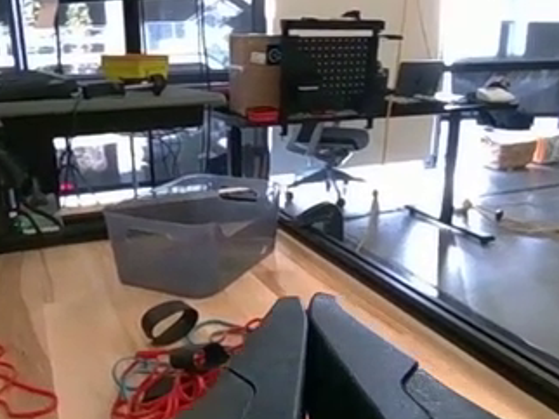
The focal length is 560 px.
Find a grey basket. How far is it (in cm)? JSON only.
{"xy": [193, 233], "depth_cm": 54.8}
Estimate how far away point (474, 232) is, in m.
3.30
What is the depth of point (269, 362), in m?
0.07
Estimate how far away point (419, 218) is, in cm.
364.5
